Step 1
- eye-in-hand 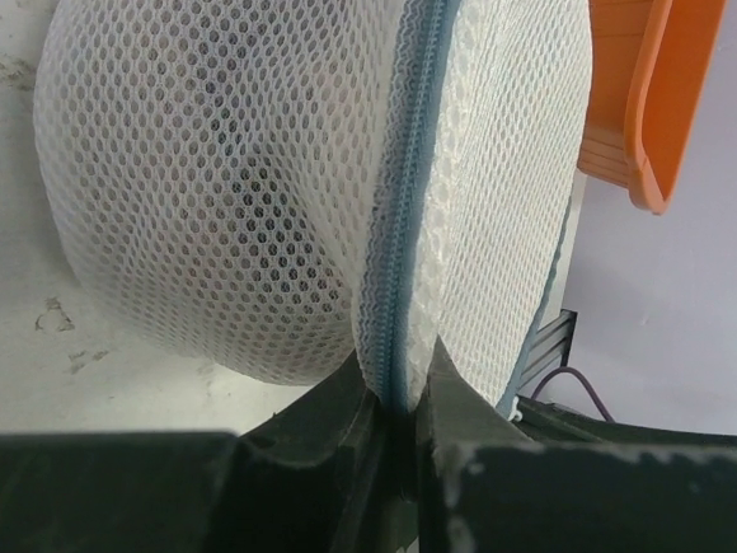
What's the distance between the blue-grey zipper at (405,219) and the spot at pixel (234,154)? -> ~6.6 cm
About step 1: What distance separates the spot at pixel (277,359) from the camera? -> ~16.3 cm
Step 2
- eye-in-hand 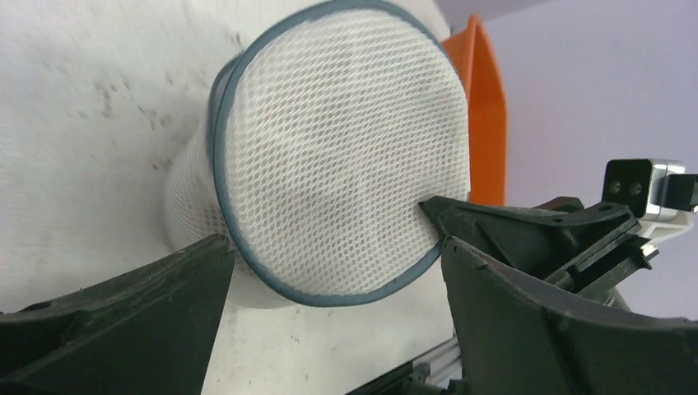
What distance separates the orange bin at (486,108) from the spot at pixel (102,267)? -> ~78.7 cm
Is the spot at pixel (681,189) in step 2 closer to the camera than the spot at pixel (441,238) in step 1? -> No
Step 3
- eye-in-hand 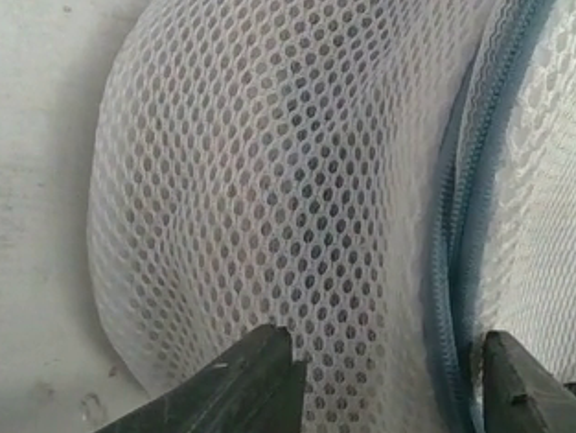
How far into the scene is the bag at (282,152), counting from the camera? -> ~17.0 cm
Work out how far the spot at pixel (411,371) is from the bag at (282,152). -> ~5.3 cm
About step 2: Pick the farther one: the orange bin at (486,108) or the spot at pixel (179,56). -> The orange bin at (486,108)
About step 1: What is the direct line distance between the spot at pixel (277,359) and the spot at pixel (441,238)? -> ~7.9 cm
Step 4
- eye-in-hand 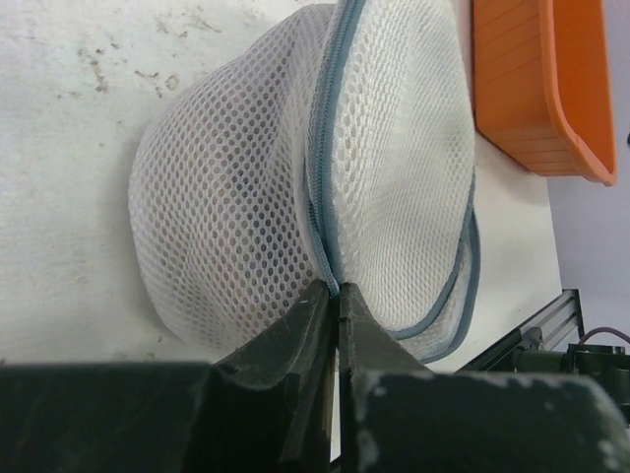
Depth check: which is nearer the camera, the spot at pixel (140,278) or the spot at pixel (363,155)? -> The spot at pixel (363,155)
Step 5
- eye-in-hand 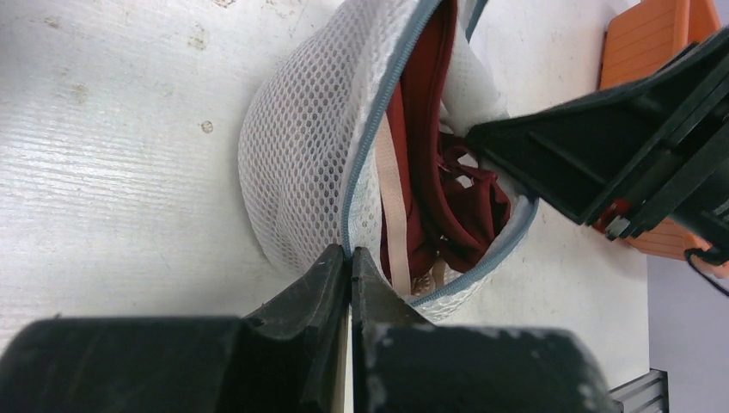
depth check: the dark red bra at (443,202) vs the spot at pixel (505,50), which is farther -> The spot at pixel (505,50)
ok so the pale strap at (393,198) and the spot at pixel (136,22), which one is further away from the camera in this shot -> The spot at pixel (136,22)
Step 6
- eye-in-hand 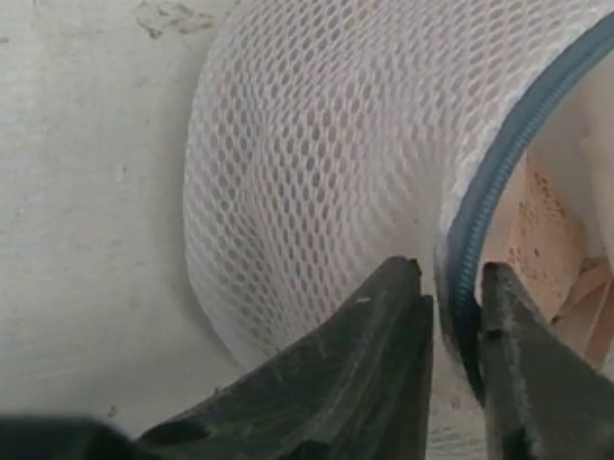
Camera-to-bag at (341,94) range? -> ~17.2 cm
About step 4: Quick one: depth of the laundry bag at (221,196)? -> ~15.8 cm
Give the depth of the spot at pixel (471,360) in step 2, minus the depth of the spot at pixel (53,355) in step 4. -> -8.4 cm
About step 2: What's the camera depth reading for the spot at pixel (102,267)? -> ~22.0 cm
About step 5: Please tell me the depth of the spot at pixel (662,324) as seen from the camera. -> ~65.2 cm
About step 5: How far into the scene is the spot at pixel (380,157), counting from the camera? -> ~15.3 cm
